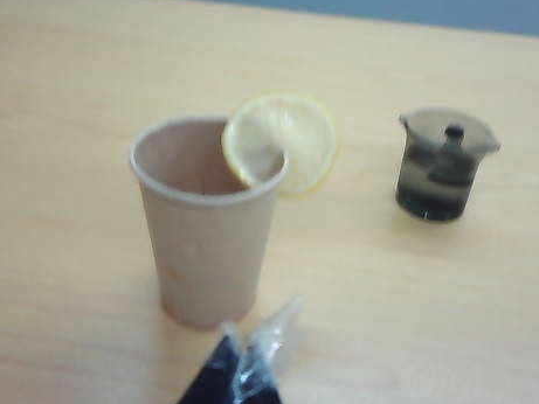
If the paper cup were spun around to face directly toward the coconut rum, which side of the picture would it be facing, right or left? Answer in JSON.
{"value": "right"}

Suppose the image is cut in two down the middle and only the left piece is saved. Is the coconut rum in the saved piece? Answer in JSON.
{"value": "no"}

